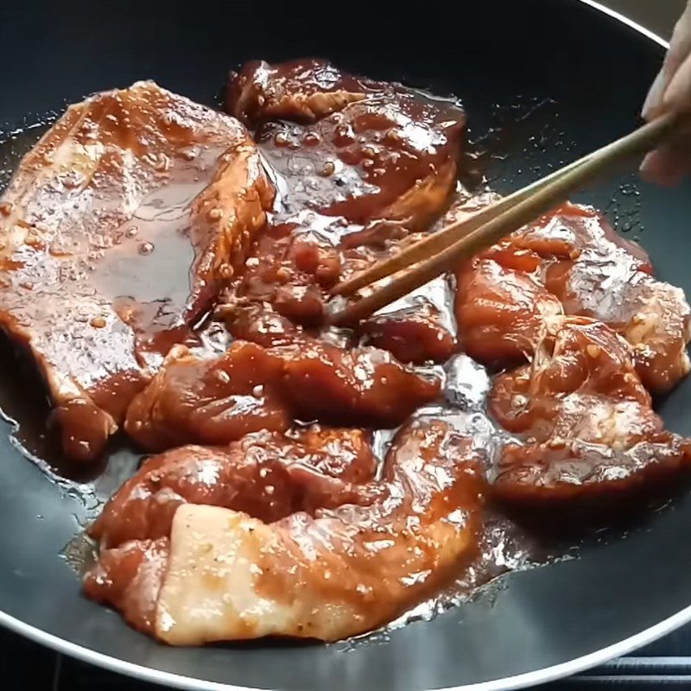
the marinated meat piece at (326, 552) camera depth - 47.1 centimetres
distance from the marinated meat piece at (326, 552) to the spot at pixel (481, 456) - 8.0 centimetres
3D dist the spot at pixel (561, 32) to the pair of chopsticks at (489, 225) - 16.9 centimetres
